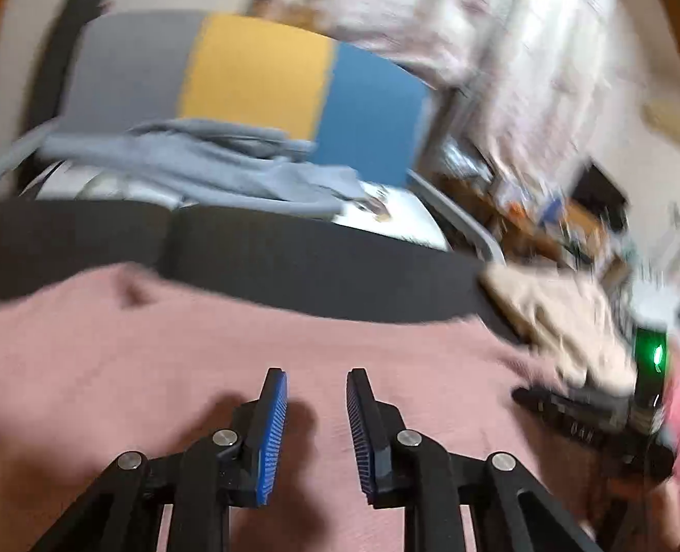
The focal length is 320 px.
### Which one's nearer, point (155, 112) or point (525, 377)?
Point (525, 377).

### depth from camera for point (243, 287)
(Unit: millimeters)
Around 270 millimetres.

### Of point (134, 209) and point (234, 456), which sits deeper in the scene?
Farther: point (134, 209)

### Point (243, 287) to point (155, 112), how far? (Unit: millimeters)
Around 705 millimetres.

### Find the distance between point (240, 47) and the camera. (Unit: millimeters)
About 665 millimetres from the camera.

